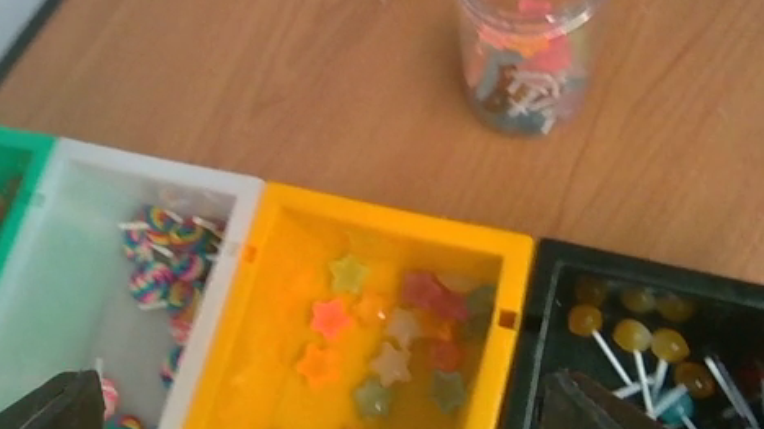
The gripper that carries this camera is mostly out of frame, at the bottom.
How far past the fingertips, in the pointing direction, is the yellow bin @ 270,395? 174 millimetres
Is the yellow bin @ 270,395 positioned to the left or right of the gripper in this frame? left
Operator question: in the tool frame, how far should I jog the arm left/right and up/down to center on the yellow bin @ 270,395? 26 millimetres to the left, then 161 millimetres down
